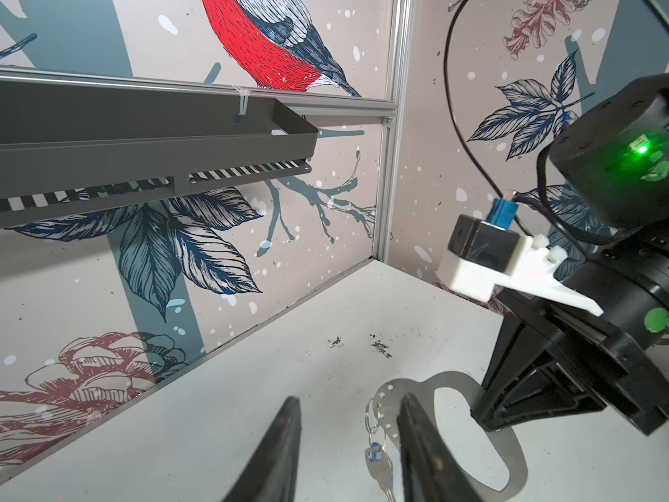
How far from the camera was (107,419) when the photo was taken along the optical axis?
17.48 inches

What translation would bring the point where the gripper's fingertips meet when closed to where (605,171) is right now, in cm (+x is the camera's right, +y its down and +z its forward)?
(15.4, -9.2, 6.0)

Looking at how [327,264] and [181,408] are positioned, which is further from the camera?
[327,264]

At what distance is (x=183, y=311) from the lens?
1.720 ft

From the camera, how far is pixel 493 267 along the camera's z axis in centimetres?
17.0

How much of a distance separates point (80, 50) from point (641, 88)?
52.6cm

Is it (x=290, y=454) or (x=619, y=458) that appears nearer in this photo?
(x=290, y=454)

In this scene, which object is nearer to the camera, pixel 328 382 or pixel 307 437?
pixel 307 437

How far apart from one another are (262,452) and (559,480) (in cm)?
49.4

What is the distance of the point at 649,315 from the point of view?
16.1 cm

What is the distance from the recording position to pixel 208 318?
1.848 ft

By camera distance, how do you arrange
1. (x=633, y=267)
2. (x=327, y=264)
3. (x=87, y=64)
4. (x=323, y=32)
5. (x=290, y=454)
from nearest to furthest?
(x=290, y=454) → (x=633, y=267) → (x=87, y=64) → (x=323, y=32) → (x=327, y=264)

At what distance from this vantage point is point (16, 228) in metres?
0.346

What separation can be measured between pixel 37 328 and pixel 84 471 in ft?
0.594

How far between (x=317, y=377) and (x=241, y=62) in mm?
518

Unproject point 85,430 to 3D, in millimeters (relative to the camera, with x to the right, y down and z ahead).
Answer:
(-358, 242, 431)

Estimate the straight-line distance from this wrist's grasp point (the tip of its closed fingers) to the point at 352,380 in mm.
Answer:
438

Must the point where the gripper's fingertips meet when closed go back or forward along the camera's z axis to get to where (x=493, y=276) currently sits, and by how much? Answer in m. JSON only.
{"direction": "forward", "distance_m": 0.075}

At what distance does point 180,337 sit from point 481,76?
30.99 inches

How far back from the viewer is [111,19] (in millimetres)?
351

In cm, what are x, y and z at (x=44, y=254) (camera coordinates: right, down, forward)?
(-36.0, 0.5, 37.0)

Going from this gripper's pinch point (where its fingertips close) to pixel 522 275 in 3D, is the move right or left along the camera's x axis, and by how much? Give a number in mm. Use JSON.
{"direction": "right", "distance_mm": 113}

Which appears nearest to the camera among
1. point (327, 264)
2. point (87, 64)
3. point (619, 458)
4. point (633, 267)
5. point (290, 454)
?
point (290, 454)

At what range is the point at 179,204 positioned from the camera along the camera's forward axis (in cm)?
46.9

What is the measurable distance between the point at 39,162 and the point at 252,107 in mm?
285

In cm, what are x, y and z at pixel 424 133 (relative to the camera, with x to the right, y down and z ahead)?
(23.8, -28.8, 72.4)

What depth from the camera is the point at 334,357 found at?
0.546 m
